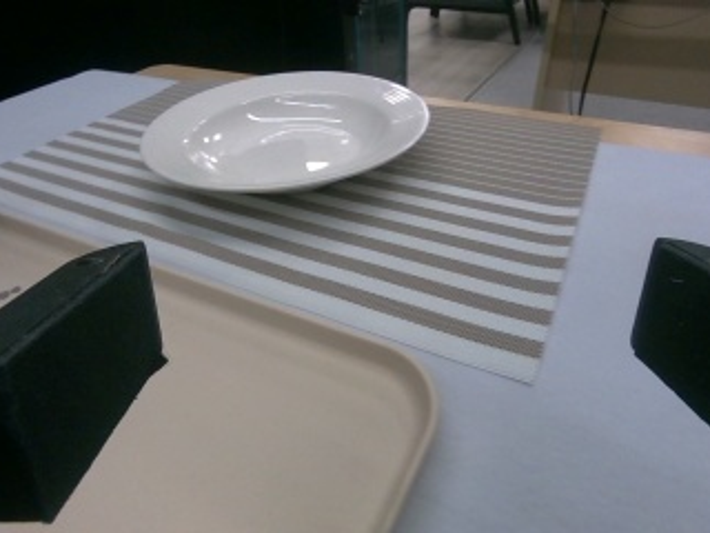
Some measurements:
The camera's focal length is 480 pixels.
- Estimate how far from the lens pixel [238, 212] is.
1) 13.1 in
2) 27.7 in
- 1
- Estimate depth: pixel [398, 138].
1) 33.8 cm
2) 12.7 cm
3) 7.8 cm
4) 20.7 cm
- 1
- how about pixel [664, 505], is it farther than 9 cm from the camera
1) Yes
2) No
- 1
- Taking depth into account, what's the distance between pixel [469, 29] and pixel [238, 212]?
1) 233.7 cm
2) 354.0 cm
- 2
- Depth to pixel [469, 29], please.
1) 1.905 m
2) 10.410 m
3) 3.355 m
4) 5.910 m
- 3
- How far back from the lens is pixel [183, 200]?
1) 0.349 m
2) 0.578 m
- 1
